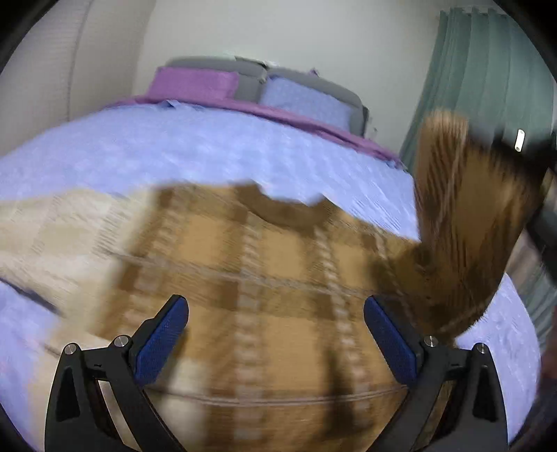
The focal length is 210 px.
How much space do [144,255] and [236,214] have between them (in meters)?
0.103

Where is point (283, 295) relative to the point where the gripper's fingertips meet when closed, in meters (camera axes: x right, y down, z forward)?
(0.006, 0.011, 0.029)

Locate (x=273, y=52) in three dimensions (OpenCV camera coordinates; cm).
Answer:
(-1.9, -168.2, 142.3)

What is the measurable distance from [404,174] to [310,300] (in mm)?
769

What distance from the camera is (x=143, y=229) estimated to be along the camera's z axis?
160 mm

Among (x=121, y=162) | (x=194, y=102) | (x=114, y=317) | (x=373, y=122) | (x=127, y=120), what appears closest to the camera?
(x=114, y=317)

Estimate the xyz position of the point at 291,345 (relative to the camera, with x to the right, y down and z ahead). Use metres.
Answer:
(0.010, 0.073, 0.129)

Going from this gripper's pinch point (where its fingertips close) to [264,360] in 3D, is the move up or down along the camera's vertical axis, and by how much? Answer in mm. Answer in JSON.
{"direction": "down", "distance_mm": 42}

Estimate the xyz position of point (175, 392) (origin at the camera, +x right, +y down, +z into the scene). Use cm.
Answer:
(-5.5, 8.6, 8.4)

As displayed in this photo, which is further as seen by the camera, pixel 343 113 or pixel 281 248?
pixel 343 113

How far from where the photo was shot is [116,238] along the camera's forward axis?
0.470ft

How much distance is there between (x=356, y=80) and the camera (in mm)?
1532

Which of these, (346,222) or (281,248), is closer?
(281,248)

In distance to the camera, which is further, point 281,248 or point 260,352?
point 281,248

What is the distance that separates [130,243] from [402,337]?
0.622ft

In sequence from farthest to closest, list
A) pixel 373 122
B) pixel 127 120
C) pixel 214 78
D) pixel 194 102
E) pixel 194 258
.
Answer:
pixel 373 122
pixel 214 78
pixel 194 102
pixel 127 120
pixel 194 258

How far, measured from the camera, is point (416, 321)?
166 mm

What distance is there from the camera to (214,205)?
0.213 m

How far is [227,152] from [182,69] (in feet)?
5.393

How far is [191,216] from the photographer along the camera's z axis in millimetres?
192

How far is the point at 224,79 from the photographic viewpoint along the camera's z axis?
50.17 inches

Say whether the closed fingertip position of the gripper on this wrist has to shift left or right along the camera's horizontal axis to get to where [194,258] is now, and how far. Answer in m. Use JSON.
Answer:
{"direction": "left", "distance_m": 0.064}

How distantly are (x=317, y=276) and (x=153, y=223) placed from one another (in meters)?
0.154

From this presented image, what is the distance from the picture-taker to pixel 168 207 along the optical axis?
19.0 centimetres

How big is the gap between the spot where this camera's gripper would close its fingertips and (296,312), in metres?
0.033

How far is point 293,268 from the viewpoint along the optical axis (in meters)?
0.185

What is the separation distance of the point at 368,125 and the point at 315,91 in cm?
73.8
